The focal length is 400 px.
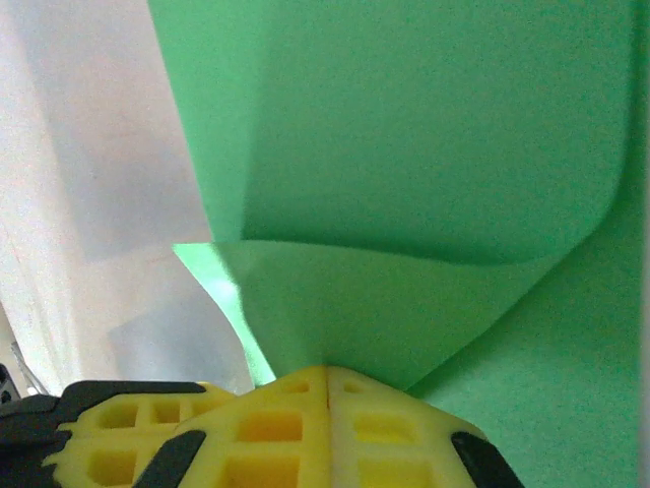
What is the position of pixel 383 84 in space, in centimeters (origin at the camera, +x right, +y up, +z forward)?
(1.0, 2.7, 6.7)

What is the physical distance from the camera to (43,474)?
8.7cm

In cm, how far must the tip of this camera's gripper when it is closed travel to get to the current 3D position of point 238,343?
4.5

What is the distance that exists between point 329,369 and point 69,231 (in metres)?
0.19

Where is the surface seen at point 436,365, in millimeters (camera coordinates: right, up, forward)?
(22, -24, 78)

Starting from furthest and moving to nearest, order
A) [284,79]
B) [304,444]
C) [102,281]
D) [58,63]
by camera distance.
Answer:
[102,281] → [58,63] → [284,79] → [304,444]

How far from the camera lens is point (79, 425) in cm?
10.0

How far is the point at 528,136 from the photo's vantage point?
5.5cm

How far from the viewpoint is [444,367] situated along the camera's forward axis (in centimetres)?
7.9

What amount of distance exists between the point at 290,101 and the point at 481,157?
4.1 centimetres

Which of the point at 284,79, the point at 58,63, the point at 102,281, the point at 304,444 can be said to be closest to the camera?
the point at 304,444

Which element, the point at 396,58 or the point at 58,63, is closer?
the point at 396,58

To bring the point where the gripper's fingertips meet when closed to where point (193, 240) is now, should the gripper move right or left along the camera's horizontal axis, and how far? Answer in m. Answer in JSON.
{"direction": "left", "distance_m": 0.043}

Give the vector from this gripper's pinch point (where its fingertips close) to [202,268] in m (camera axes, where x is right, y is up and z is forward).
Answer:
(-0.037, 0.026, 0.025)

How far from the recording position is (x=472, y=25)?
5.6 cm

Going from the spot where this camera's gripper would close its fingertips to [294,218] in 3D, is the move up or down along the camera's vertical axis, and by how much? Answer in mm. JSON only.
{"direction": "up", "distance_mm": 40}

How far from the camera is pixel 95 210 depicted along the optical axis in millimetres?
177

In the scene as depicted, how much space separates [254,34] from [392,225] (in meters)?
0.05

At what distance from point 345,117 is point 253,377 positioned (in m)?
0.09

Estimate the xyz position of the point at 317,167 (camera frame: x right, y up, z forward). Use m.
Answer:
(-0.001, 0.016, 0.083)

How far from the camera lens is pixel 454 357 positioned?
0.252 feet

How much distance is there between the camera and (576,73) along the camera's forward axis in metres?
0.05

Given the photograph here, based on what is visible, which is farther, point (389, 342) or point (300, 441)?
point (389, 342)

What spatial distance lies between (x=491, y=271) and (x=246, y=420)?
4.9cm

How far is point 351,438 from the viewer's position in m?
0.06

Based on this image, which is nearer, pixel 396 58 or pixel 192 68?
pixel 396 58

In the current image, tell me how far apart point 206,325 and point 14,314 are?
0.46 meters
